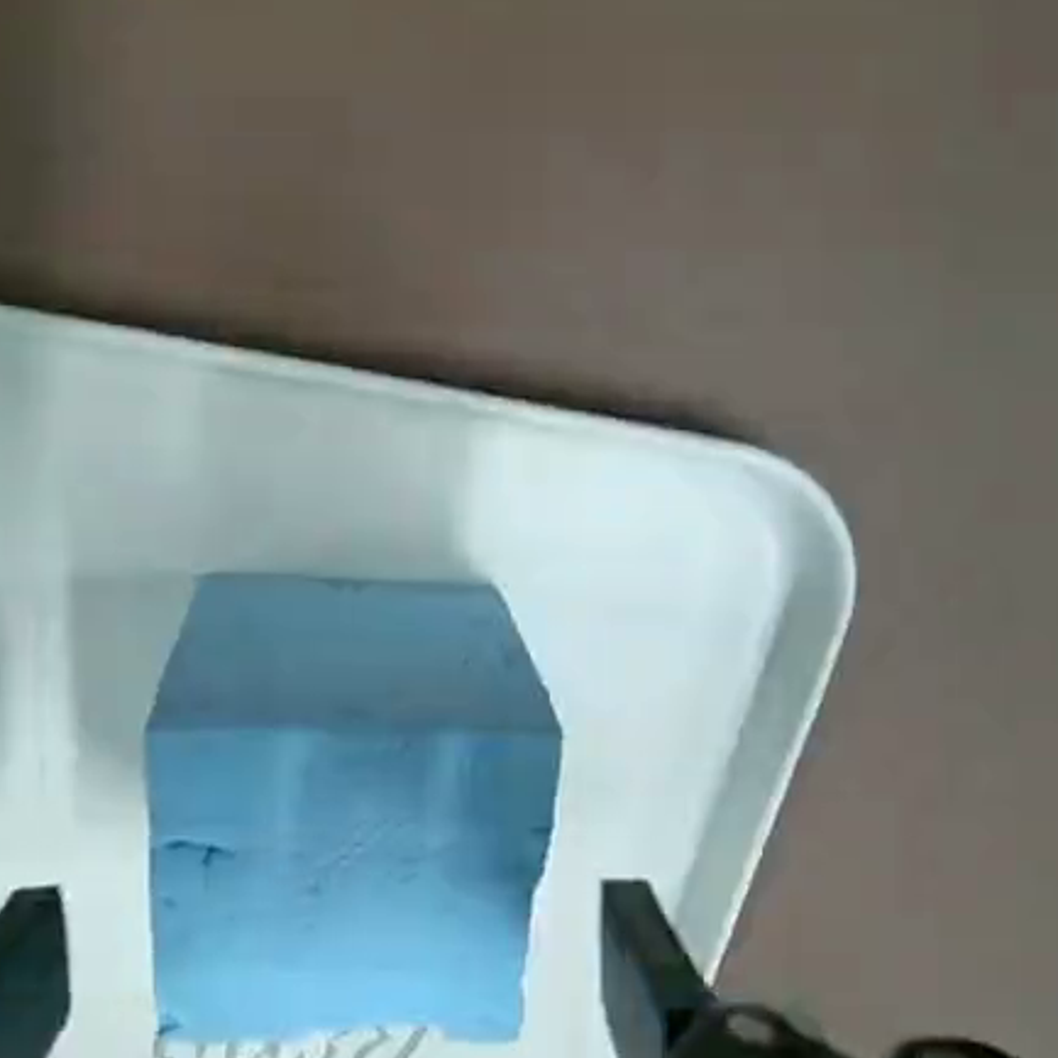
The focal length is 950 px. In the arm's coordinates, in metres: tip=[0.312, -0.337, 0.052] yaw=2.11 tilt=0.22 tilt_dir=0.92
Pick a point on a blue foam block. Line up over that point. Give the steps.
Blue foam block: pixel (350, 795)
Spot straight below the gripper: (341, 872)
Offset right in the image ≈ 0.002 m
Offset up in the image ≈ 0.014 m
Image right, in the arm's axes = (cos(yaw), sin(yaw)) = (cos(2.11), sin(2.11)) = (-0.513, 0.858)
Image up, in the arm's axes = (-sin(yaw), cos(yaw)) = (-0.858, -0.513)
Move = offset right × image right + offset up × image up = 0.002 × (-0.513, 0.858) + 0.014 × (-0.858, -0.513) = (-0.013, -0.005) m
New position = tip + move = (0.312, -0.337) + (-0.013, -0.005) = (0.299, -0.342) m
Distance to move = √((-0.013)² + (-0.005)²) = 0.014 m
Lined up before moving (within 0.02 m)? 0.014 < 0.02, so yes
